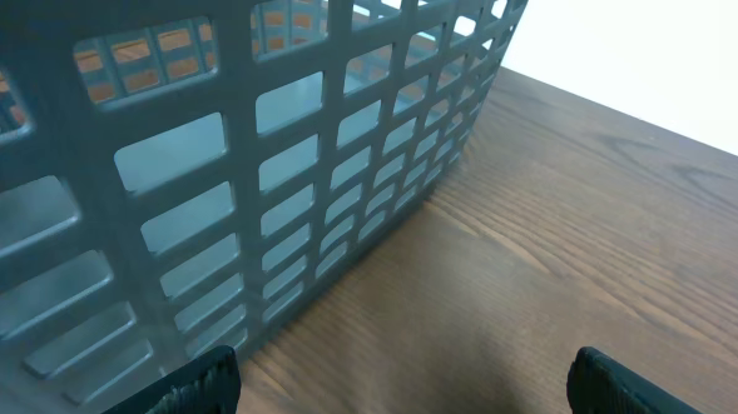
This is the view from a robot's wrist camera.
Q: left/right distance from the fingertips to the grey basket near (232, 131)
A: About 4.4cm to the left.
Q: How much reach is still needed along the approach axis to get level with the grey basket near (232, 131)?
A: That'd be 3.6cm.
